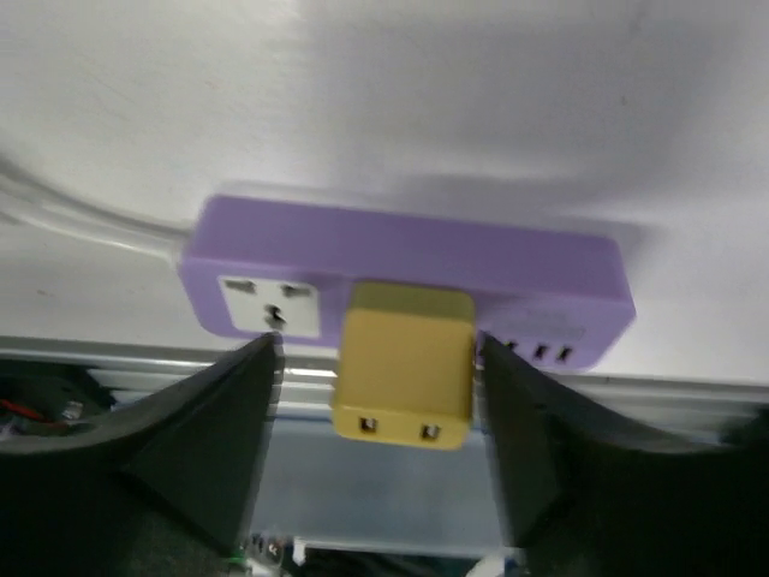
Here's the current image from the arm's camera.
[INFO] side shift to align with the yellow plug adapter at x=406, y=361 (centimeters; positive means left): -0.9
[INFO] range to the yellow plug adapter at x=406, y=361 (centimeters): 13.7
